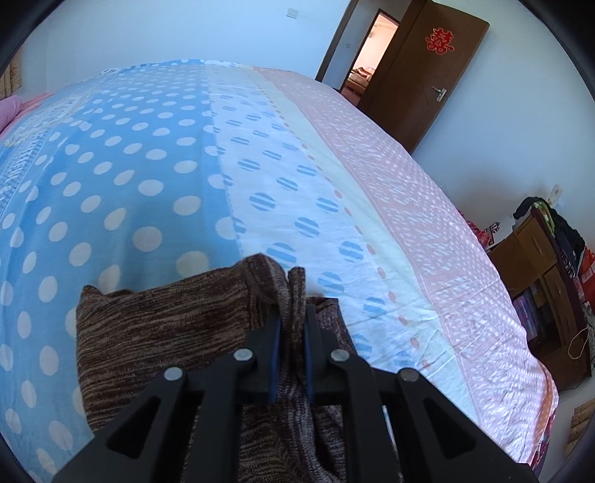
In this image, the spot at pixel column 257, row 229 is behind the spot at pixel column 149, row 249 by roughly 5 centimeters.
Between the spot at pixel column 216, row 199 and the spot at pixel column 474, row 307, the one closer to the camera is the spot at pixel column 216, row 199.
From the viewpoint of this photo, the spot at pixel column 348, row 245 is 27 centimeters away.
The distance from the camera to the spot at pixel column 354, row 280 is 25 centimeters.
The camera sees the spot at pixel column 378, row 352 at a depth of 20 centimeters.
